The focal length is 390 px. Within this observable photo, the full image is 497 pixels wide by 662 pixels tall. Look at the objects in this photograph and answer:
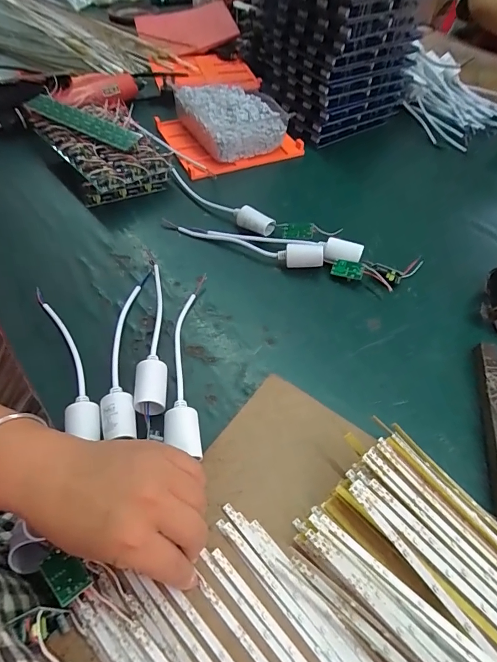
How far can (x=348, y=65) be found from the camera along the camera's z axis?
0.55 metres

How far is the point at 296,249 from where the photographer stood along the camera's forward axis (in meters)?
0.46

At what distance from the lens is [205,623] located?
261mm

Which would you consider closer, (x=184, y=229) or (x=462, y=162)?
(x=184, y=229)

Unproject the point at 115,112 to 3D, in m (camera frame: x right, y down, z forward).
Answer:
(-0.213, -0.349, 0.625)

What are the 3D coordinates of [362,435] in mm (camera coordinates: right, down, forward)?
(99, 90, 338)

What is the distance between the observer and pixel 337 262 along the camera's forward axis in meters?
0.45

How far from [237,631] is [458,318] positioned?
0.36 metres

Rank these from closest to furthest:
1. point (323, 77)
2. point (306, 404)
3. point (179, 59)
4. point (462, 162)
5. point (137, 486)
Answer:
point (137, 486) < point (306, 404) < point (323, 77) < point (462, 162) < point (179, 59)

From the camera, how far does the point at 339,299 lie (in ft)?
1.46

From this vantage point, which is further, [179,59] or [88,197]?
[179,59]

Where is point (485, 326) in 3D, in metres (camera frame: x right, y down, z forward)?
(0.257, -0.005, 0.423)

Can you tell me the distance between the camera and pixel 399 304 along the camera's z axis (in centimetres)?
44.2

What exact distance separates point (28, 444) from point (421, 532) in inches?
10.51

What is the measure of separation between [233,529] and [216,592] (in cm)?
4.1

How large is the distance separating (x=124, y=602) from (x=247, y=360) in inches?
8.45

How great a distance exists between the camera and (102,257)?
0.47 metres

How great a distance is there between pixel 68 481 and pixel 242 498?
134mm

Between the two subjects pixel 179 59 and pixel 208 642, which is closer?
pixel 208 642

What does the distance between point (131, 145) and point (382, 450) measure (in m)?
0.48

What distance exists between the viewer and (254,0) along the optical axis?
2.388 feet

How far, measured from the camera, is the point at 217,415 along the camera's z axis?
354mm

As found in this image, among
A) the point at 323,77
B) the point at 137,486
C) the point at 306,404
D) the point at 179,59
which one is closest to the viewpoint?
the point at 137,486
